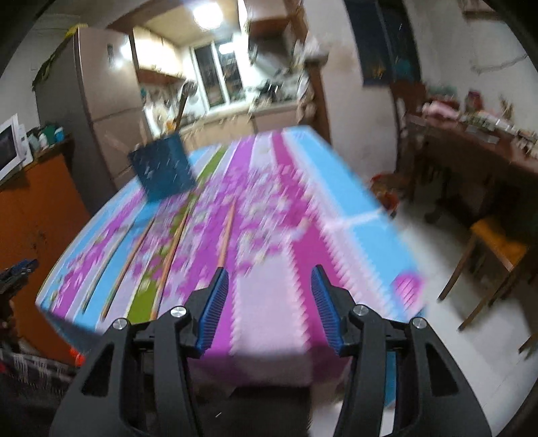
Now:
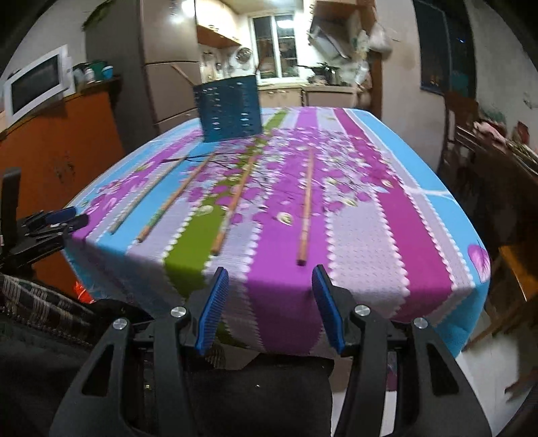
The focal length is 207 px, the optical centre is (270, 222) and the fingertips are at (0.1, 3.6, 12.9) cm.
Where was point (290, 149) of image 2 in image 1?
[215, 205]
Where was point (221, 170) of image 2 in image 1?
[157, 238]
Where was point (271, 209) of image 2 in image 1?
[191, 280]
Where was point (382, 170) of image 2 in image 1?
[301, 210]
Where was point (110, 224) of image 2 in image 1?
[81, 302]
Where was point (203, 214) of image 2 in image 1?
[142, 291]
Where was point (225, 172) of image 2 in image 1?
[161, 241]
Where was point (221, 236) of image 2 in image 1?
[153, 314]
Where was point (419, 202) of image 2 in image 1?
[339, 239]
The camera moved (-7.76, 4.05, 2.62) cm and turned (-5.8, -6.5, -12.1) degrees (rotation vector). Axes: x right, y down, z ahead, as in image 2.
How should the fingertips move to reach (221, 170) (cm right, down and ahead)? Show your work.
Match in image 1: (157, 238)
Lens distortion: too large to triangulate
Estimated depth ≈ 30.1 cm
Right of the camera ≈ -7.5 cm
Down from the camera ≈ -7.9 cm
From the fingertips = (right, down, depth) - fingertips = (-7.5, -7.9, 30.1) - (0.1, 3.6, 12.9) = (-7.6, -11.5, 17.2) cm
If I closed now, would that point be between the fingertips? no
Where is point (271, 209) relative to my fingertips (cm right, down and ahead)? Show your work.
Match in image 1: (191, 280)
Lens distortion: too large to triangulate
Estimated depth ≈ 21.0 cm
Right of the camera = (x - centre x) · depth / focal length = (271 - 270) · 21.0 / 207 = 0.1 cm
Down from the camera = (y - centre y) · depth / focal length = (209 - 222) · 21.0 / 207 = -1.3 cm
From the fingertips = (right, down, depth) - fingertips = (0.1, -1.3, 21.0) - (0.1, 3.6, 12.9) = (0.0, -4.9, 8.1) cm
If I closed now, would that point be between the fingertips? no
